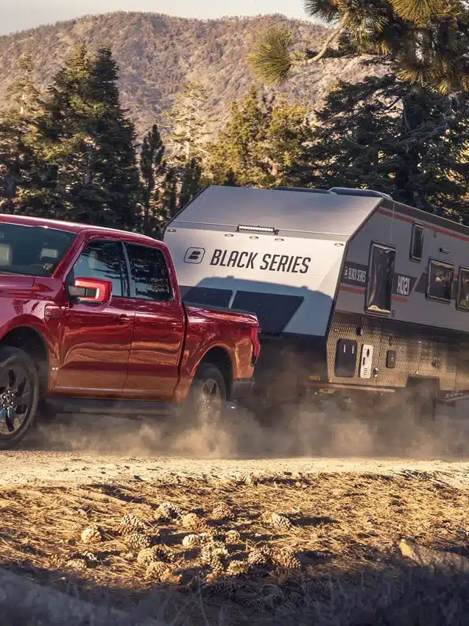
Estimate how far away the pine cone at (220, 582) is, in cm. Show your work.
Endpoints: (205, 586), (239, 586)
Physical size ≈ 17.7 cm
Apparent size = 239 - 205 = 34 px
Focal length ≈ 1150 px
Distance from the camera = focal length * physical size / apparent size = 1150 * 17.7 / 34 = 598.7 cm
